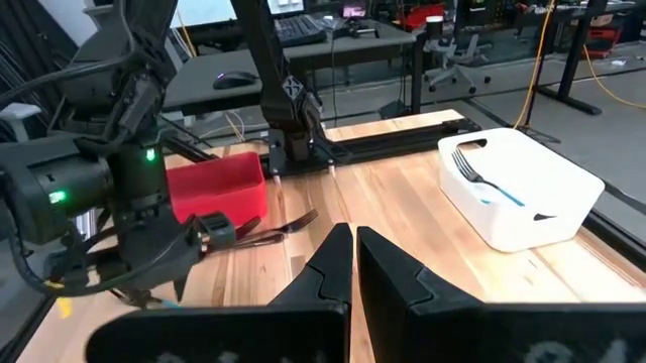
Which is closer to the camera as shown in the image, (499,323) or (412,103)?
(499,323)

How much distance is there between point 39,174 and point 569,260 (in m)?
0.55

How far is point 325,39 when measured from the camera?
1.02m

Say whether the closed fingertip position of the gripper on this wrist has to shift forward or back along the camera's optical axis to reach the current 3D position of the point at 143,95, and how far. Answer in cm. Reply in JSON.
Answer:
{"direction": "forward", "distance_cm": 17.2}

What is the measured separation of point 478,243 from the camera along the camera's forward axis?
17.61 inches

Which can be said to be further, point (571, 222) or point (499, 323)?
point (571, 222)

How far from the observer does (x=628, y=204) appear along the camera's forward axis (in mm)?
1721

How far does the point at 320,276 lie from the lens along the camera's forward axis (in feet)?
0.23

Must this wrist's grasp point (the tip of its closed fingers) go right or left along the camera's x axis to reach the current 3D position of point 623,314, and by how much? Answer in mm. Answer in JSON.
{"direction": "right", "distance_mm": 22}

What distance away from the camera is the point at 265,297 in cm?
40.5

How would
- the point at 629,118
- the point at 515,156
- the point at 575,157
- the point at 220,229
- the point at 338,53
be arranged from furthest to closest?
1. the point at 629,118
2. the point at 575,157
3. the point at 338,53
4. the point at 515,156
5. the point at 220,229

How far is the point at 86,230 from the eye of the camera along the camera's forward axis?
535mm

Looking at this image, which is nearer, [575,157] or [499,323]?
[499,323]

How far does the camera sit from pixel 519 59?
3693mm

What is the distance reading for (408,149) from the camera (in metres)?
0.67

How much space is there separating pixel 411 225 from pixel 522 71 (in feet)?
13.01

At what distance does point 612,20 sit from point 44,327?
4963 millimetres

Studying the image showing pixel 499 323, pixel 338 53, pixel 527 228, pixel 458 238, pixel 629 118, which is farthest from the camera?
pixel 629 118

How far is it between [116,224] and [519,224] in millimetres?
448

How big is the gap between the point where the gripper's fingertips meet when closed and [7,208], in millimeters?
267

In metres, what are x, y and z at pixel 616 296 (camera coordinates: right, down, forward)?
(0.318, 0.129, 0.359)

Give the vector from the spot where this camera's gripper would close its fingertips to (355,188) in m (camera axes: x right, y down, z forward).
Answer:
(0.037, -0.006, 0.482)

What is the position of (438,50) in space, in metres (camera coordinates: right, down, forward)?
(1.134, -1.349, 3.373)

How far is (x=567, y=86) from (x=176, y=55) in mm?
3228

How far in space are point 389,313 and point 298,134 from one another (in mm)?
567

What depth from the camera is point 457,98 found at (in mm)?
3257

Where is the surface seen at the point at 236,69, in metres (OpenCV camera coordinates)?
(-0.332, -0.401, 1.168)
